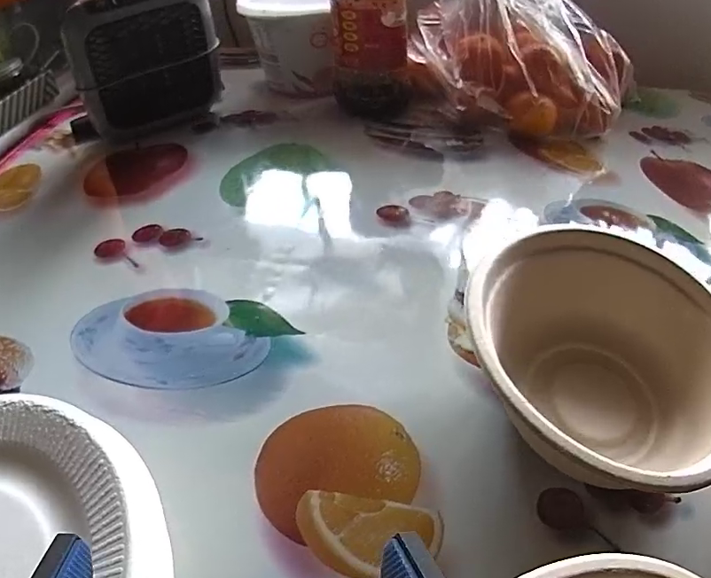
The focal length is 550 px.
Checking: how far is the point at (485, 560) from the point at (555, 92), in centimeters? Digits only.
35.1
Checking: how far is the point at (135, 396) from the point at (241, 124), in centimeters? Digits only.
27.9
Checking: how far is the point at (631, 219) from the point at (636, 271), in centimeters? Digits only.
12.9
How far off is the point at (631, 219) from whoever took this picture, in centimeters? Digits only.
34.0
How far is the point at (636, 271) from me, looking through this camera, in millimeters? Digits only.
233
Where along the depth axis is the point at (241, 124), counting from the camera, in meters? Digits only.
0.436
